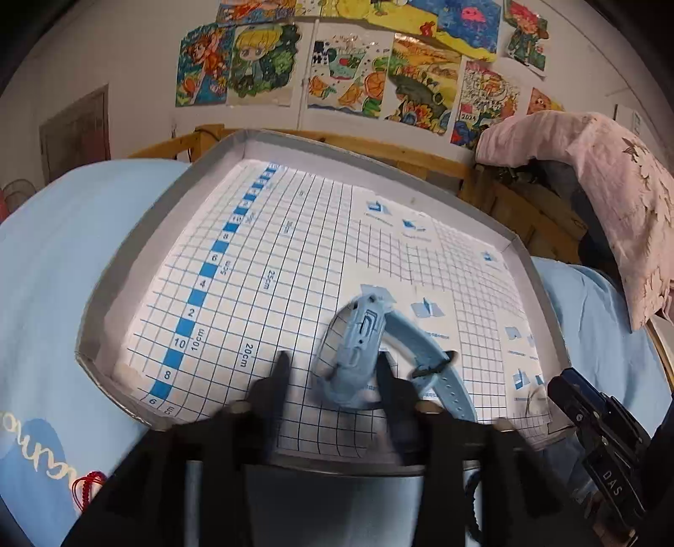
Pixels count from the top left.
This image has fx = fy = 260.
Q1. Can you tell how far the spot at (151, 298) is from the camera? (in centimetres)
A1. 13.1 cm.

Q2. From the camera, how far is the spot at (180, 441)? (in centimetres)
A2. 5.7 cm.

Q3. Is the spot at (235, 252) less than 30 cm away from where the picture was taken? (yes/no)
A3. Yes.

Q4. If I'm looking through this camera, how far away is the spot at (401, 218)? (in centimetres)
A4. 24.6 cm.

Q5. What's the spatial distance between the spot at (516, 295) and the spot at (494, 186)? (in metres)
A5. 0.748 m.

